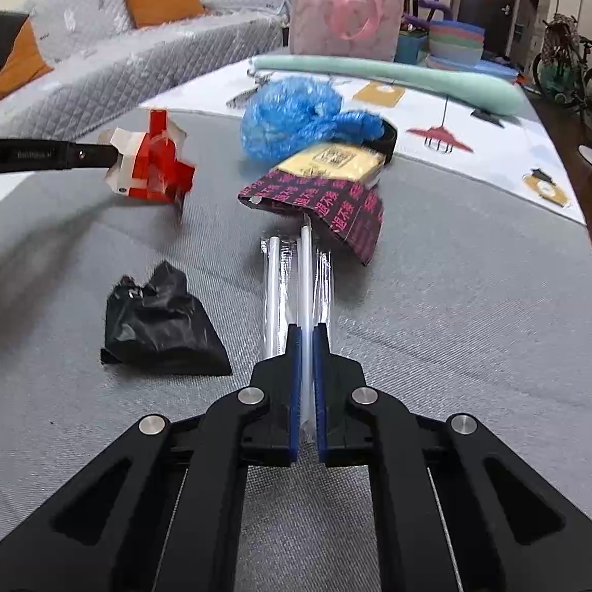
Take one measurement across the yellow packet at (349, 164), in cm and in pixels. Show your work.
Real size ≈ 6.7 cm
Edge pixels: (292, 156), (381, 169)
Size in pixels = √((381 − 292)² + (169 − 156)²) = 90 px
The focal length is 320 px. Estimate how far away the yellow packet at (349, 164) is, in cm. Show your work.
Distance = focal length × real size ÷ size in pixels = 320 × 6.7 ÷ 90 = 23.8 cm
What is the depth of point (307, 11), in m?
0.471
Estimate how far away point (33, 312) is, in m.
0.154
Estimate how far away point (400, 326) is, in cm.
16.3
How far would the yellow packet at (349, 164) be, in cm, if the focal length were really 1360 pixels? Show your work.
Distance = focal length × real size ÷ size in pixels = 1360 × 6.7 ÷ 90 = 101.2 cm
